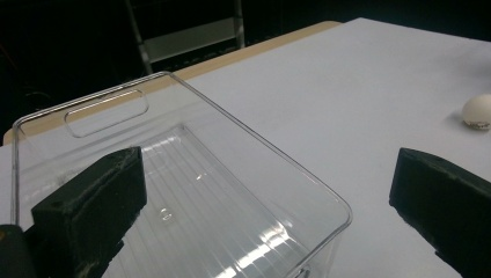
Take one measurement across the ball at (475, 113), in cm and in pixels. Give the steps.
Physical span ≈ 3.7 cm
Endpoints: (475, 96), (475, 129)
Span in pixels = 129 - 96 = 33 px
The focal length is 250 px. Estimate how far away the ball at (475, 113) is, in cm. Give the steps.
Depth = focal length × physical span / span in pixels = 250 × 3.7 / 33 = 28.0 cm
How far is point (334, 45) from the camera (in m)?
0.538
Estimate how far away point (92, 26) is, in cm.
117.0
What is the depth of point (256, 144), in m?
0.197
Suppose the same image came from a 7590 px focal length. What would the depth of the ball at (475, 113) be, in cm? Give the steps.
Depth = focal length × physical span / span in pixels = 7590 × 3.7 / 33 = 851.0 cm
